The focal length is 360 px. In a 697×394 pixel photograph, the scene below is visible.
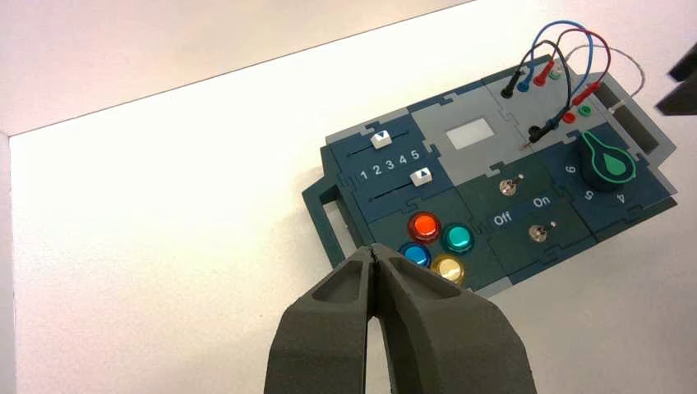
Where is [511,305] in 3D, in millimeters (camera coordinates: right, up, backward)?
(179, -116, -388)

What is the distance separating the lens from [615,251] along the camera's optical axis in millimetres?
411

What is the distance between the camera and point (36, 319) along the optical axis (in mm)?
381

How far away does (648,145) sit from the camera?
0.385 metres

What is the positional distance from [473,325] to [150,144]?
0.488m

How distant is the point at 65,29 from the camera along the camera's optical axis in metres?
0.388

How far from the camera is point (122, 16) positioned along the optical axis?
1.308 feet

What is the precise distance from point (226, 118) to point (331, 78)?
15.5 cm

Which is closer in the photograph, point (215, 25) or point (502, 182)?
point (502, 182)

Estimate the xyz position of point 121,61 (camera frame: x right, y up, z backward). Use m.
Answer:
(-0.283, 0.173, -0.440)

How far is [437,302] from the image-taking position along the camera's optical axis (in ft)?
0.284

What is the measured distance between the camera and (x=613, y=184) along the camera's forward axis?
13.61 inches

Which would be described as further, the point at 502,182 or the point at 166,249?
the point at 166,249

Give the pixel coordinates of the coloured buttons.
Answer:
[448, 268]

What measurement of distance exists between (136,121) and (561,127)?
0.526 meters

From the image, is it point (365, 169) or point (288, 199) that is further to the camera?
point (288, 199)

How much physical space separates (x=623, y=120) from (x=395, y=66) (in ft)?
0.947

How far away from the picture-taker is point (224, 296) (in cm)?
38.9
